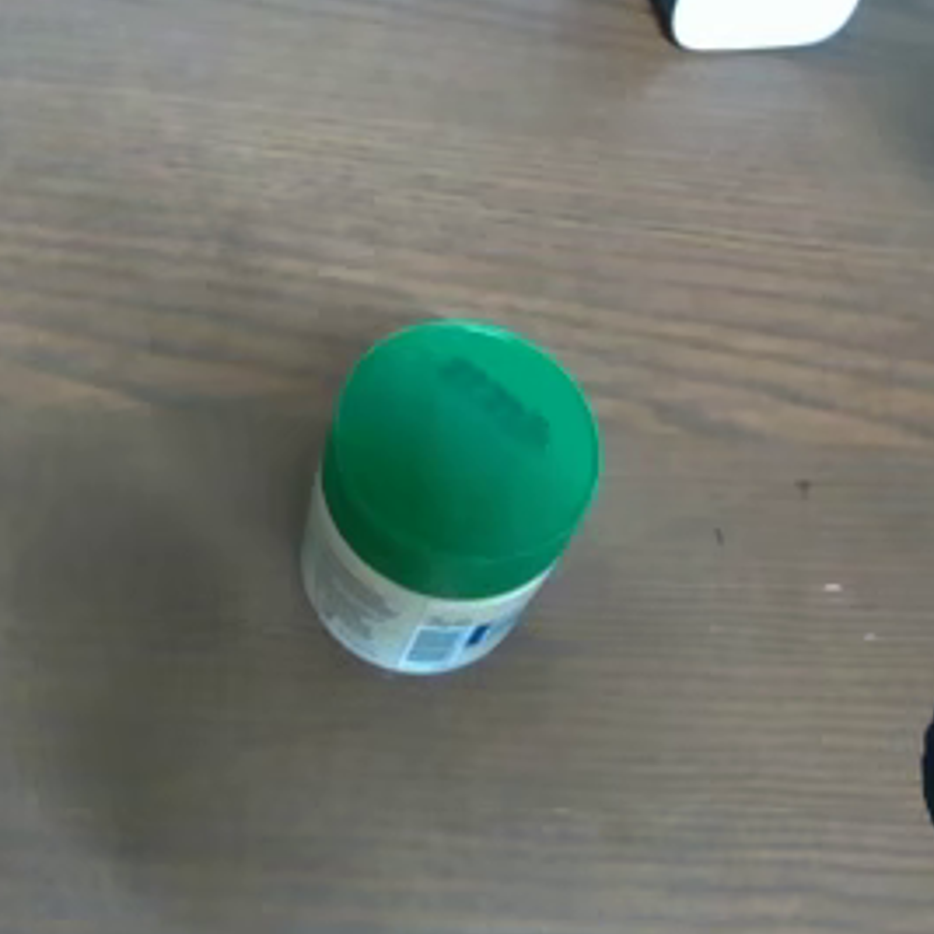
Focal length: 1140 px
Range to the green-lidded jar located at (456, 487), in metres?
0.265m
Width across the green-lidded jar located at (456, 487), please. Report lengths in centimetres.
6.0cm
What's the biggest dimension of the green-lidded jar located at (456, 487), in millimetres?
97mm
